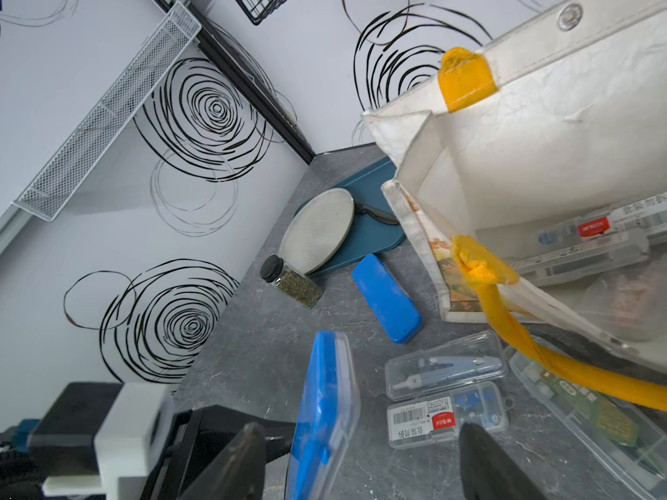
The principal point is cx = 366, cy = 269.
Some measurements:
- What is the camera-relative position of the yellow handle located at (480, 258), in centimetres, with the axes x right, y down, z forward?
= (6.2, -0.4, 15.7)
